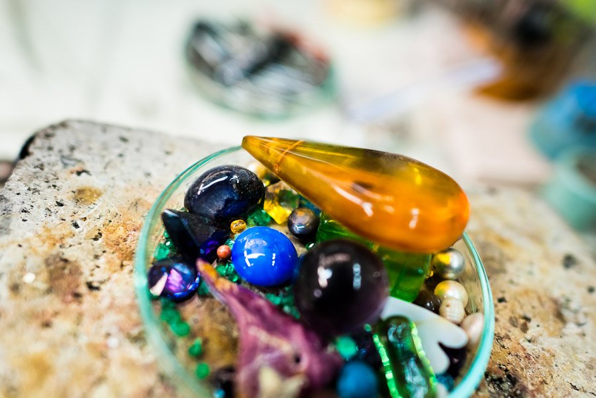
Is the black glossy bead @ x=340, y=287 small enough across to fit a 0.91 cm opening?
Nope
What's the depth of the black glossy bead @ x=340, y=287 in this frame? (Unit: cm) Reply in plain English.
About 11.2 cm.
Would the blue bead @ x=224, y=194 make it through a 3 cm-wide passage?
Yep
